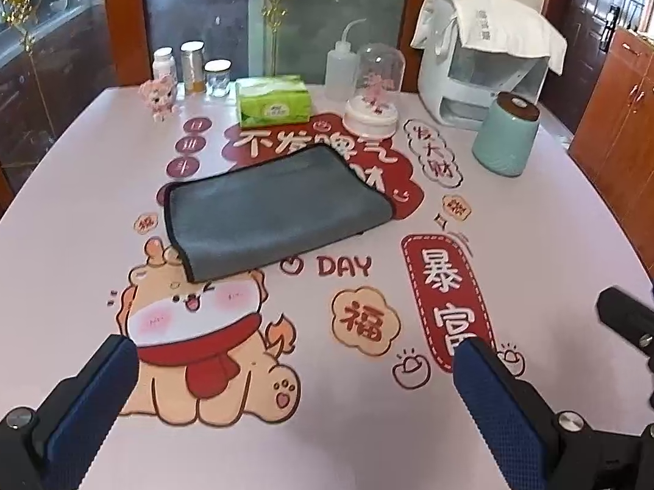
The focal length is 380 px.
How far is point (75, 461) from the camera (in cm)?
6.6
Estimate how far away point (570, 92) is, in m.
2.343
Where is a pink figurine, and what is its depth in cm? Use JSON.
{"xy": [159, 98], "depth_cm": 67.0}
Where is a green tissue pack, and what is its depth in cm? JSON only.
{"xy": [272, 101], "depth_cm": 65.3}
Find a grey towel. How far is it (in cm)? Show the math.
Location: (269, 210)
Endpoints: (168, 238), (367, 184)
Apparent size = sqrt((367 - 168)**2 + (238 - 184)**2) = 206 px
Physical size ~ 29.1 cm
Distance from the camera = focal length * physical size / apparent size = 380 * 29.1 / 206 = 53.7 cm
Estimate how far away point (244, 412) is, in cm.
33.7
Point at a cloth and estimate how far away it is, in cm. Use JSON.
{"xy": [505, 24], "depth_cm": 55.0}
